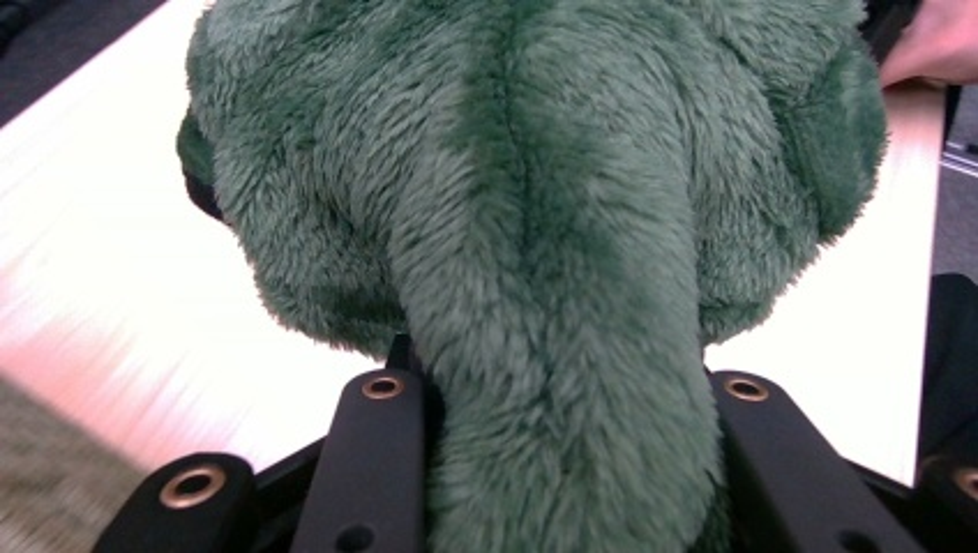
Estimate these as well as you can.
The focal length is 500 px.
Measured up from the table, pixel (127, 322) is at 0.0 inches.
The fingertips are 6.4 inches off the table.
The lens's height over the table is 10.4 inches.
